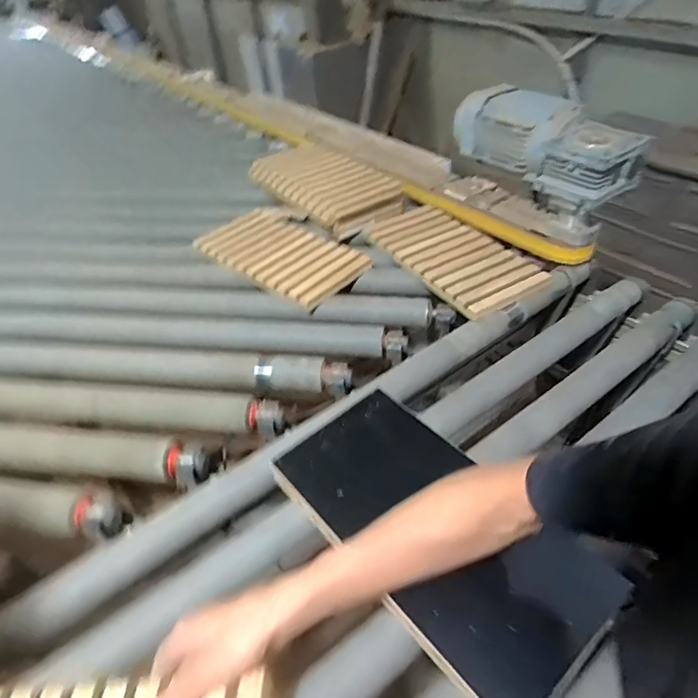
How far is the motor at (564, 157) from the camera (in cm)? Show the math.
Endpoints: (458, 107), (634, 187)
Physical size ≈ 35.2 cm
Apparent size = sqrt((634 - 458)^2 + (187 - 107)^2) = 193 px
Focal length ≈ 480 px
Depth = focal length * physical size / apparent size = 480 * 35.2 / 193 = 87.5 cm
